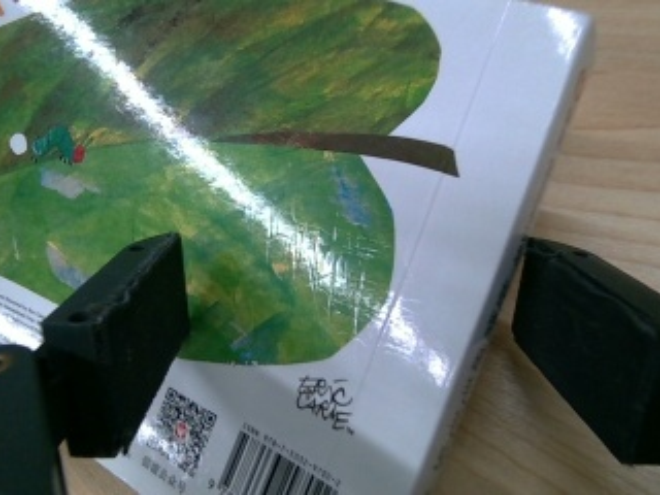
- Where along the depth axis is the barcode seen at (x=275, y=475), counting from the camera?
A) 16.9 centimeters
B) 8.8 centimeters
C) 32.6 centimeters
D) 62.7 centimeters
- B) 8.8 centimeters
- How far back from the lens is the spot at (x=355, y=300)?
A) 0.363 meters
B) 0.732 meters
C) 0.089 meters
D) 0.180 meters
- C) 0.089 meters
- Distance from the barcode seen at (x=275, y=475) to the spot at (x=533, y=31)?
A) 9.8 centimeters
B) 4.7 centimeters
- A) 9.8 centimeters
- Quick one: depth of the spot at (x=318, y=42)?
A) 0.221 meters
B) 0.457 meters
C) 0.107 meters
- C) 0.107 meters
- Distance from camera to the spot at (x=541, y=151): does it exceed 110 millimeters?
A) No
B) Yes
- A) No
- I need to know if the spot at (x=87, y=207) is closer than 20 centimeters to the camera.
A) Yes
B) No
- A) Yes
